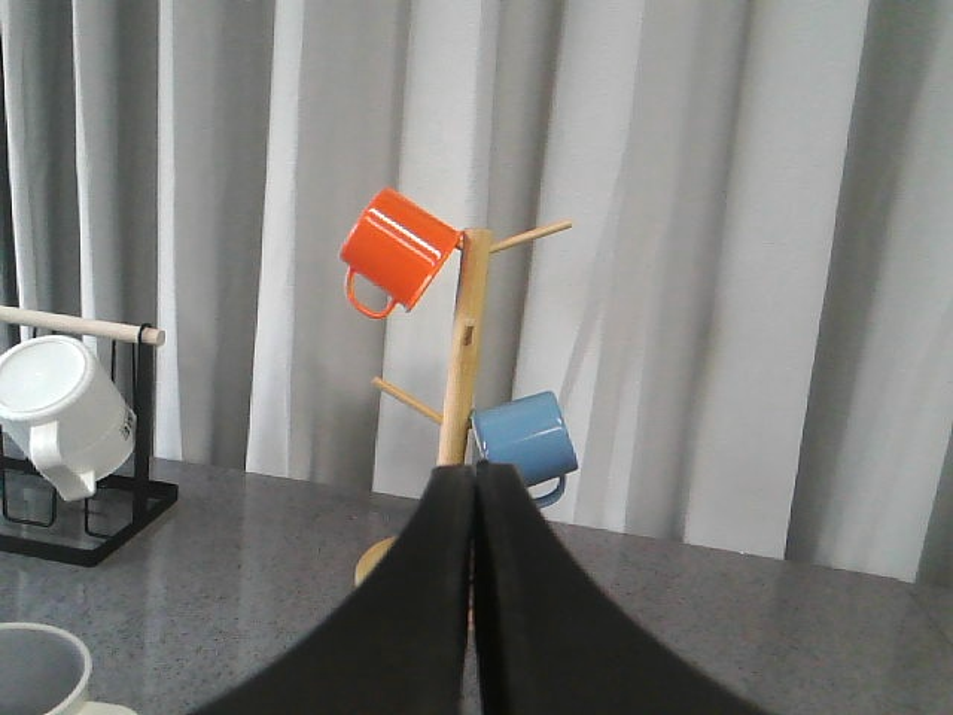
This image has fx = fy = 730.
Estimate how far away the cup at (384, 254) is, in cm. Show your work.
Actual span ≈ 6.7 cm
Edges: (352, 233), (429, 284)
Span in the image = √((429 − 352)² + (284 − 233)²) = 92 px
Depth = focal length × actual span / span in the image = 730 × 6.7 / 92 = 53.2 cm
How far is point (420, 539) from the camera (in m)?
0.087
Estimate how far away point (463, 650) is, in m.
0.070
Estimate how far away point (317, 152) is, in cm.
69.2
